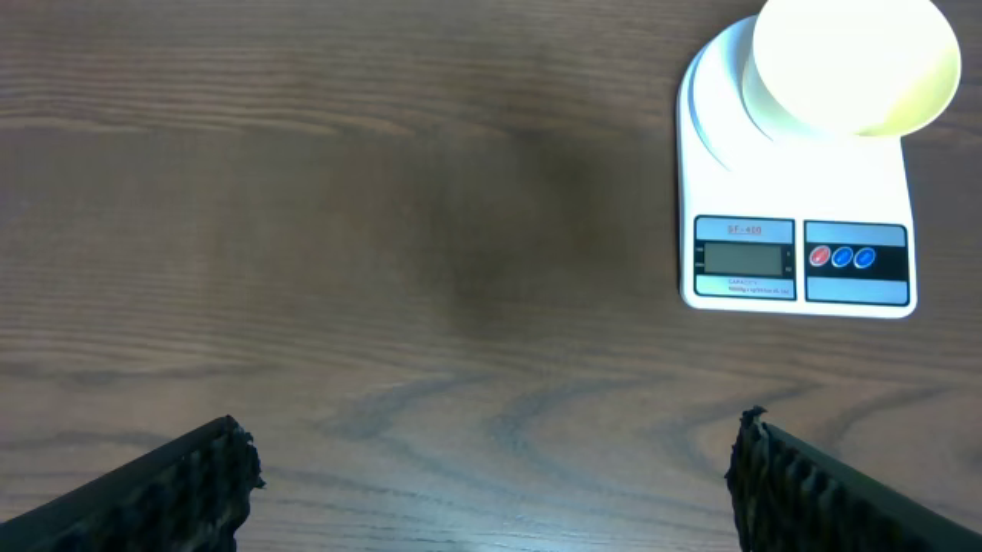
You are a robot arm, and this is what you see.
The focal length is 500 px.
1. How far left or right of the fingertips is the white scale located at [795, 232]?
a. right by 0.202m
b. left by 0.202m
a. right by 0.202m
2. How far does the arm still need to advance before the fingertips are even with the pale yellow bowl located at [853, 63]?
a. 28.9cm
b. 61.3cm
a. 28.9cm
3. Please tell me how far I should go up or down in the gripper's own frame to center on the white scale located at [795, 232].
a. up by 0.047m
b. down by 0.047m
b. down by 0.047m
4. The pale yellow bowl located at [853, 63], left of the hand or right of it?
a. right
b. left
a. right
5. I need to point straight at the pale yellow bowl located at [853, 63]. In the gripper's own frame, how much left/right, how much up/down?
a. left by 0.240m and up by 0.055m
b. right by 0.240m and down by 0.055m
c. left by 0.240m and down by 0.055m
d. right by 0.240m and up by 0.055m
d. right by 0.240m and up by 0.055m
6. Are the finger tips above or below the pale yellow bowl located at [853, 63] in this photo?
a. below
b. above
a. below
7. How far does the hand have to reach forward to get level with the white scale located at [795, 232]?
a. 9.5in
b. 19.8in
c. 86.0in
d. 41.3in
a. 9.5in
